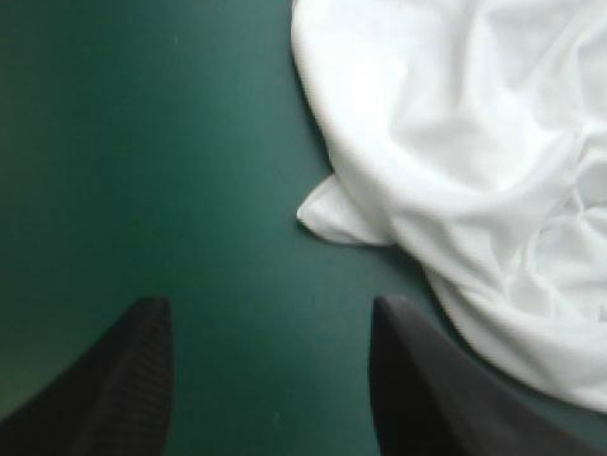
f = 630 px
Q1. The point at (240,324) and the bare teal-green cover at (20,93): distance? (in centimeters) Return JSON.
A1. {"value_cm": 21}

Q2. Say the depth of the bare teal-green cover at (20,93). (in centimeters) Return JSON.
A2. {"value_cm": 41}

Q3. Find the distance between the point at (240,324) and the camera. (in centimeters) Return JSON.
A3. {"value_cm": 38}

Q4. How far from the point at (446,399) is the point at (194,200)? (in centimeters) Return JSON.
A4. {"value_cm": 32}

Q5. Estimate the distance from the camera to the point at (94,379). (in centimeters) Return JSON.
A5. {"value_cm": 9}

Q6. In this picture, how far from the camera is the point at (446,399)? (in centimeters) Return JSON.
A6. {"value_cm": 8}

Q7. Say how far the point at (95,254) is from the point at (198,282). (in centimeters) Return JSON.
A7. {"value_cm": 7}

